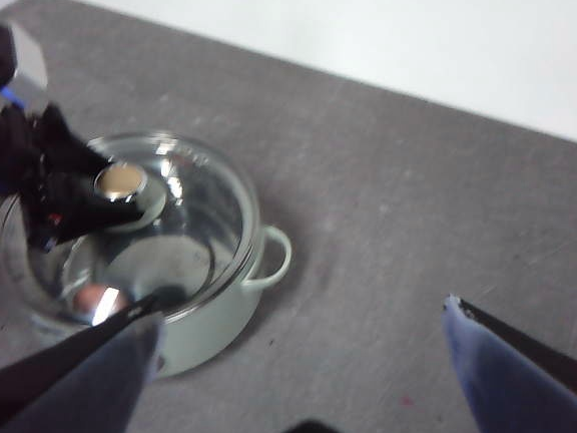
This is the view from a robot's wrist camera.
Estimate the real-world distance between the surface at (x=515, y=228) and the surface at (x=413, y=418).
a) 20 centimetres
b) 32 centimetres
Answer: b
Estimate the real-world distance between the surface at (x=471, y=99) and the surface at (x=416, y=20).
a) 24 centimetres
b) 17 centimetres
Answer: b
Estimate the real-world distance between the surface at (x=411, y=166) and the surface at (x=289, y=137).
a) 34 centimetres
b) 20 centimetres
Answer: b
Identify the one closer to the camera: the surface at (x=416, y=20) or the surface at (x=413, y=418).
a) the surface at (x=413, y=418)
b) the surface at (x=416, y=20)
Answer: a
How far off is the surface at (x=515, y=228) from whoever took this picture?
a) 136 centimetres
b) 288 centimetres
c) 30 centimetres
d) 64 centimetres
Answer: d
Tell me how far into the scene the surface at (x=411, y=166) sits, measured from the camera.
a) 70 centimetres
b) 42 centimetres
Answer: a
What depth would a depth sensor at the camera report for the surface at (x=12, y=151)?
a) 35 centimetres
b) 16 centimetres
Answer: a
